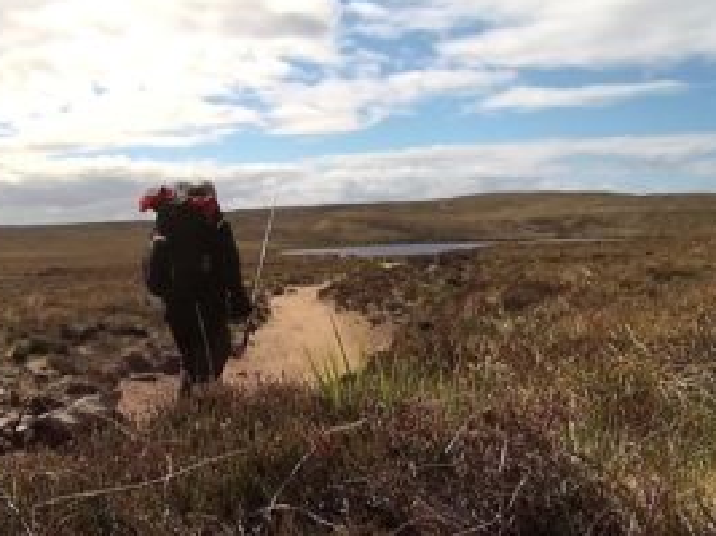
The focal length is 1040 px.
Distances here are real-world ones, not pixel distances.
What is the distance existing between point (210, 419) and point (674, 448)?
2.00 m

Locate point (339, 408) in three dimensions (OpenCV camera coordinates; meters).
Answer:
(-0.09, 0.65, 4.81)

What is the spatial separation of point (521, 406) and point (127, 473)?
5.24 ft

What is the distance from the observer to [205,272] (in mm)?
8305

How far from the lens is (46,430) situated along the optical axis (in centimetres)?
736

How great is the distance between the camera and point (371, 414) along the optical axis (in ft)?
14.9

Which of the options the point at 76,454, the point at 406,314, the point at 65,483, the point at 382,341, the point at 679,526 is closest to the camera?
the point at 679,526

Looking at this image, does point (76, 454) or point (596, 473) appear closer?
point (596, 473)

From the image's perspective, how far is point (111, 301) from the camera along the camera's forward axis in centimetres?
2527

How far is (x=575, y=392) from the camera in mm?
5149

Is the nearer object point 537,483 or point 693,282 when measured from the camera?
point 537,483

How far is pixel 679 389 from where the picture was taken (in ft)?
17.2

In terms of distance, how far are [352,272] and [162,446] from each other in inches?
1311

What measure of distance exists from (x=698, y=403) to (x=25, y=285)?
144ft

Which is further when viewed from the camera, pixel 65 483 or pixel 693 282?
pixel 693 282

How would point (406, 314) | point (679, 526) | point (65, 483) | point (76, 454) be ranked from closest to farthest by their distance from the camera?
point (679, 526) → point (65, 483) → point (76, 454) → point (406, 314)

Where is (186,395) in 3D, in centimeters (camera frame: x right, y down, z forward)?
(-101, 75, 606)

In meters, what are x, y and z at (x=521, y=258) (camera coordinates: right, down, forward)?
(5.68, -0.30, 38.12)

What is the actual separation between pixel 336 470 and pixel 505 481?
638mm

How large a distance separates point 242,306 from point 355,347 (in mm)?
7156

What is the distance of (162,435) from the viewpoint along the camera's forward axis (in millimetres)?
4762

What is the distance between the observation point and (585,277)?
22078mm

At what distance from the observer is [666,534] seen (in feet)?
10.1
